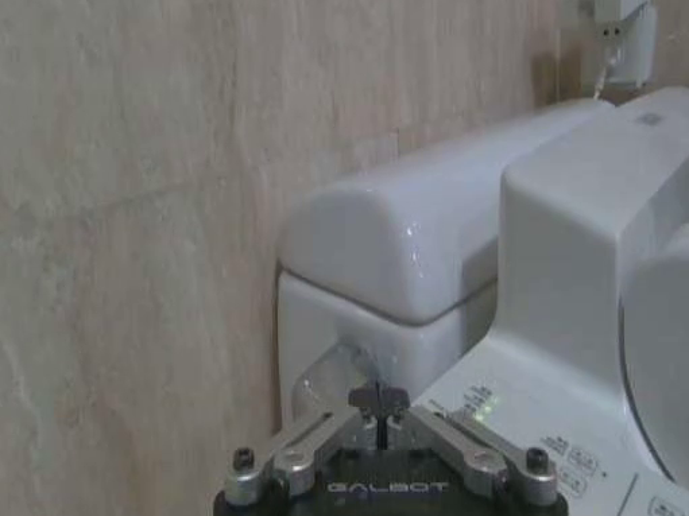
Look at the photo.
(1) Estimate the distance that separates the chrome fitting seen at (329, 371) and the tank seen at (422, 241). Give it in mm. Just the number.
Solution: 87
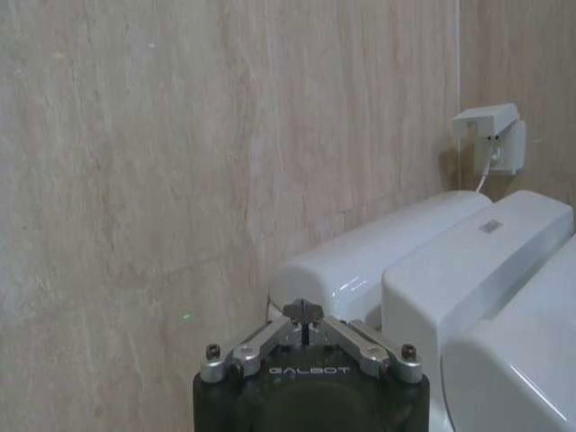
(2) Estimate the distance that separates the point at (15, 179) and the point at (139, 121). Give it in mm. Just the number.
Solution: 126
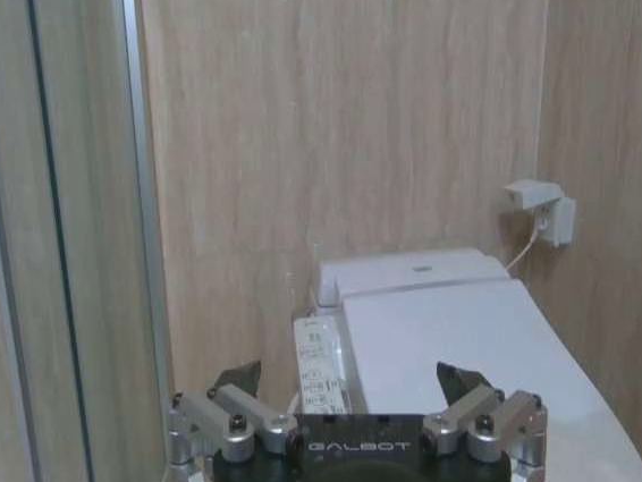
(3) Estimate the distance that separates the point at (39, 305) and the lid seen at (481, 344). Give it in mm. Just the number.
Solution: 678
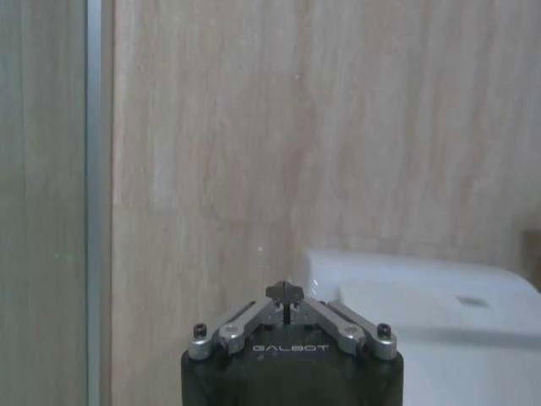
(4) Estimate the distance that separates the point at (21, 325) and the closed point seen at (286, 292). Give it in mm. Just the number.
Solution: 605
